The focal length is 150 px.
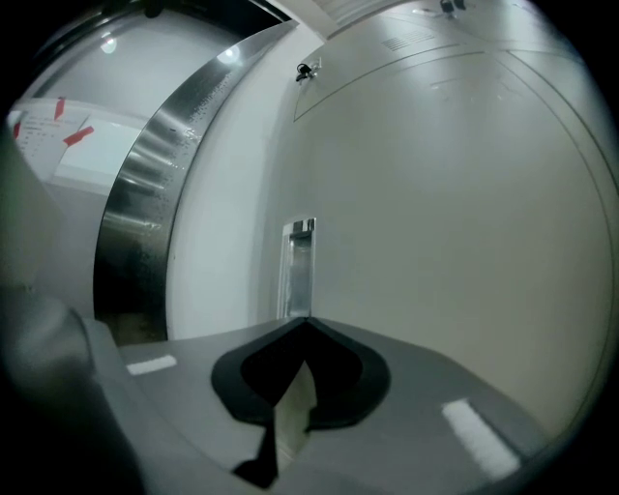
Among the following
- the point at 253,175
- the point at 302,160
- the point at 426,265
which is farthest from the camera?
the point at 253,175

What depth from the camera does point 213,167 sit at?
147 mm

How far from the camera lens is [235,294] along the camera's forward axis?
6.15 inches

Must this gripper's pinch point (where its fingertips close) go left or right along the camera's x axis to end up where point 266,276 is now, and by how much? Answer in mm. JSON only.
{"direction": "left", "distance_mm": 41}

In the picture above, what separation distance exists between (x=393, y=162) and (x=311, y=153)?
8.8 centimetres

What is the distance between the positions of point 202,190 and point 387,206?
7.32 inches

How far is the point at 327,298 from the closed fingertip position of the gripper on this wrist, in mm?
26

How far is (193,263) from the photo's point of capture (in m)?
0.127

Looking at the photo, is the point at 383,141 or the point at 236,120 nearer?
the point at 383,141

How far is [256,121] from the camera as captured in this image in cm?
19.6

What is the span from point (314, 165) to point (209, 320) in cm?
20.4

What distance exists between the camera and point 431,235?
71 mm

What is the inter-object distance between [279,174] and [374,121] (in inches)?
4.91

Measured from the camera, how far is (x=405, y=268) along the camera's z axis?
0.283ft

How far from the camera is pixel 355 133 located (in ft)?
0.398

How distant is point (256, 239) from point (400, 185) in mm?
161

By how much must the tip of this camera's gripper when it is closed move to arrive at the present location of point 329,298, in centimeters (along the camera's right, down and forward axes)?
(2.3, -1.0, 1.0)

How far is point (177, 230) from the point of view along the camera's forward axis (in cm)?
11.6

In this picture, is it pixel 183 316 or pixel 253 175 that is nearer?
pixel 183 316

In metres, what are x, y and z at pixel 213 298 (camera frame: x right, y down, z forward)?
(-0.105, 0.057, 0.137)

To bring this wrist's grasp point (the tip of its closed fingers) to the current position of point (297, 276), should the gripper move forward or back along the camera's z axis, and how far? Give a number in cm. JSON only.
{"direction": "forward", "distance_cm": 2.6}

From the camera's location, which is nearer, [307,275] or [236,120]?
[307,275]

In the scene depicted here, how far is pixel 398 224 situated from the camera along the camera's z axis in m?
0.095

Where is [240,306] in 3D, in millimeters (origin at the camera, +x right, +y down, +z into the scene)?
(-83, 73, 158)

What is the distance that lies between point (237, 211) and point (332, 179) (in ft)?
0.398

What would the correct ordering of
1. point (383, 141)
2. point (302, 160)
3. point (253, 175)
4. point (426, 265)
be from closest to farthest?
point (426, 265), point (383, 141), point (302, 160), point (253, 175)

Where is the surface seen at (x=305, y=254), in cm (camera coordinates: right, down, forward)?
(-0.4, 0.8, 13.2)
